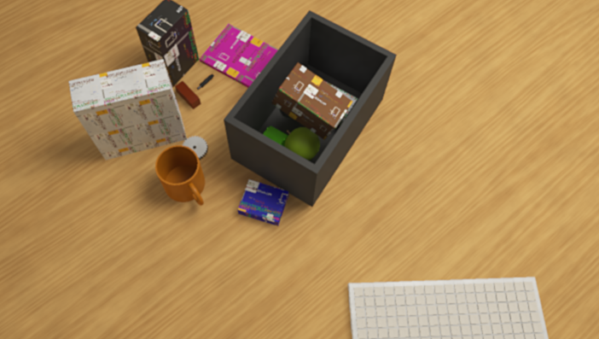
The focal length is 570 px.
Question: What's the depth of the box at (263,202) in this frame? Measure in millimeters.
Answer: around 1123 millimeters

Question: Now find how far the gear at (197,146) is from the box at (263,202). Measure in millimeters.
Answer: around 191 millimeters

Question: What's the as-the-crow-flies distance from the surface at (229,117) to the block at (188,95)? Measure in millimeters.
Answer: around 226 millimeters

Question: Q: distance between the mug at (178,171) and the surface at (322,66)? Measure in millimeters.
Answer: around 390 millimeters

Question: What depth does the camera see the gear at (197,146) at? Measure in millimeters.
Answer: around 1183 millimeters

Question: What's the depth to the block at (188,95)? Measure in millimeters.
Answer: around 1218 millimeters

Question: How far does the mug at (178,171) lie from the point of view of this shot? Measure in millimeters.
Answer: around 1168 millimeters

